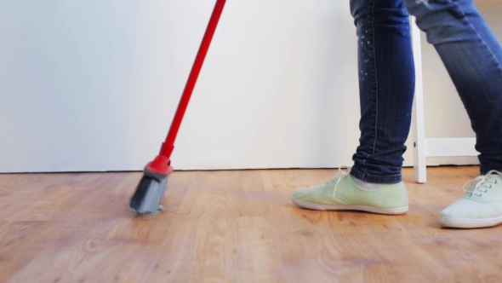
Prompt: Depth reading at the shoe sole located at [349, 207]?
1: 1.79 m
2: 2.58 m
Response: 1: 1.79 m

Prompt: Is the distance from the camera to the spot at pixel [20, 42] smaller than the distance from the camera to the gray broom bristle located at [149, 193]?
1: Yes
2: No
Response: 2: No

Prompt: In this picture, how far from the camera is the mint green sneaker located at [352, 197]?
1: 8.24 m
2: 1.77 m
3: 3.82 m
Response: 2: 1.77 m

Prompt: Compute the depth of the jeans hem located at [375, 177] in camera coordinates.
1: 1.77 m
2: 0.45 m
3: 0.90 m
Response: 1: 1.77 m

Prompt: Which is at a greater distance from the camera, the spot at pixel [461, 226] or the spot at pixel [134, 103]?
1: the spot at pixel [134, 103]
2: the spot at pixel [461, 226]
Response: 1: the spot at pixel [134, 103]

Prompt: If I'm looking through this camera, how far away is the spot at pixel [362, 157]?
1: 3.46 m
2: 1.78 m
3: 0.92 m
Response: 2: 1.78 m

